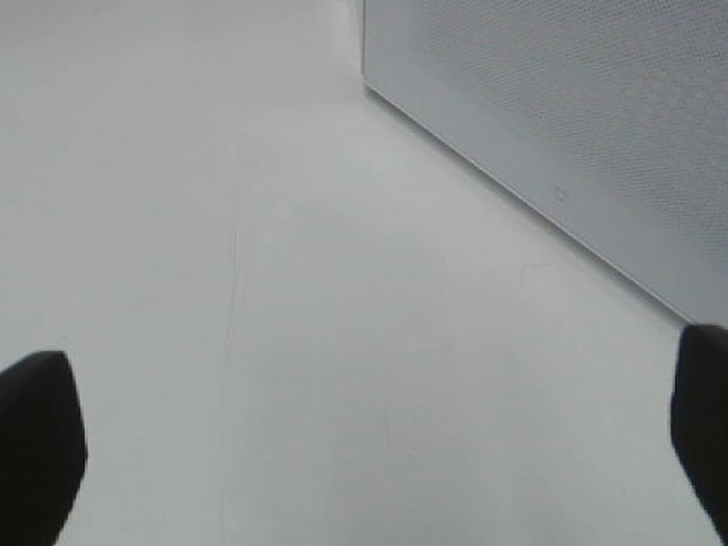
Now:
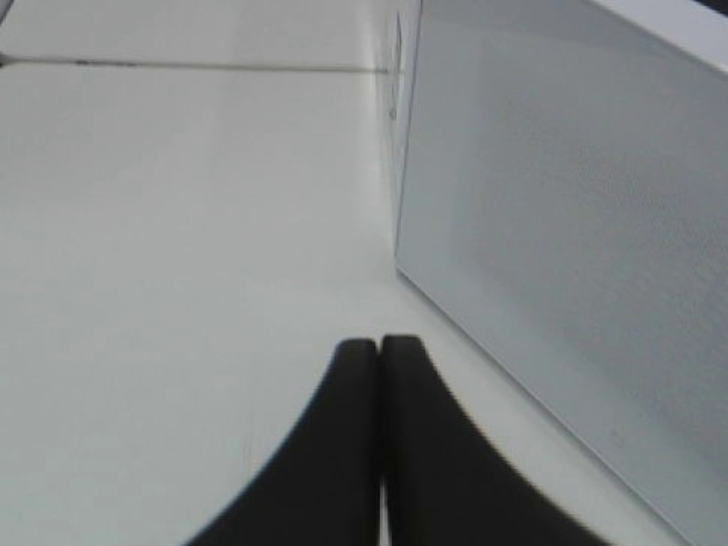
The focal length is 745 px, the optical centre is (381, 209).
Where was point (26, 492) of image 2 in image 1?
[33, 270]
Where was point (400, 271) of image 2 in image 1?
[367, 87]
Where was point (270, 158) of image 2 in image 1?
[242, 4]
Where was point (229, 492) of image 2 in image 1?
[217, 263]
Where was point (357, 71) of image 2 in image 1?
out of view
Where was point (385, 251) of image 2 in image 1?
[353, 77]
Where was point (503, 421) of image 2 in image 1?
[462, 203]
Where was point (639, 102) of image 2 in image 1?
out of view
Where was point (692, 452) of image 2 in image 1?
[622, 185]
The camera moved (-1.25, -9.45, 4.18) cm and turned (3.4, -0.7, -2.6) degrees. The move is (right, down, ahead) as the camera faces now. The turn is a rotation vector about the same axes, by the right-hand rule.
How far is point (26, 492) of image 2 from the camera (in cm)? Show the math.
Same point in image 1: (33, 270)
Lens distortion: small
Without the rotation = (33, 270) rotated by (-3.4, 0.7, 2.6) degrees = (39, 299)
Disparity in y = 299 - 492 = -193 px
Pixels from centre = 299 - 209 = 90 px
Depth = (focal length * move down - pixels from centre * move ahead) / disparity = (745 * (-9.45) - 90 * 4.18) / (-193) = (-7040.25 - 376.2) / (-193) = -7416.45 / (-193) = 38.4 cm
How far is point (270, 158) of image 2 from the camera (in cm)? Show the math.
Same point in image 1: (242, 4)
Lens distortion: small
Without the rotation = (242, 4) rotated by (-3.4, 0.7, 2.6) degrees = (262, 45)
Disparity in y = 45 - 158 = -113 px
Pixels from centre = 45 - 209 = -164 px
Depth = (focal length * move down - pixels from centre * move ahead) / disparity = (745 * (-9.45) - (-164) * 4.18) / (-113) = (-7040.25 - (-685.52)) / (-113) = -6354.73 / (-113) = 56.2 cm
